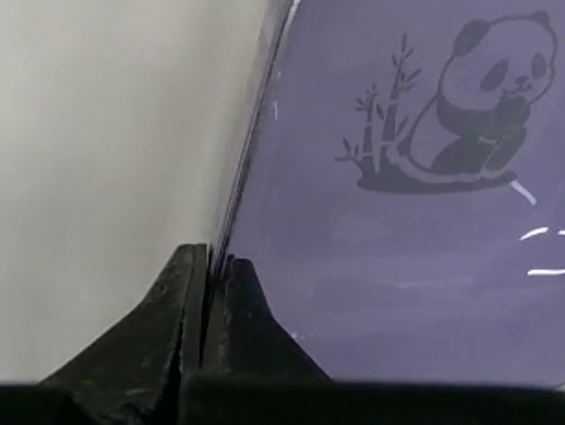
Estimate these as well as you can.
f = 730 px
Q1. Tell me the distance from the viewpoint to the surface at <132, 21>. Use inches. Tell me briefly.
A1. Depth: 16 inches.

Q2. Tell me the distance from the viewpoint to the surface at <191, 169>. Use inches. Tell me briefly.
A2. Depth: 16 inches.

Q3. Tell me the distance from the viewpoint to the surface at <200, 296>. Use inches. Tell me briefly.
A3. Depth: 5 inches.

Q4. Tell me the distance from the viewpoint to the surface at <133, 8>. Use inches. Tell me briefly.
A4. Depth: 16 inches.

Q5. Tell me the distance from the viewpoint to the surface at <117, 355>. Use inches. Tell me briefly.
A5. Depth: 4 inches.

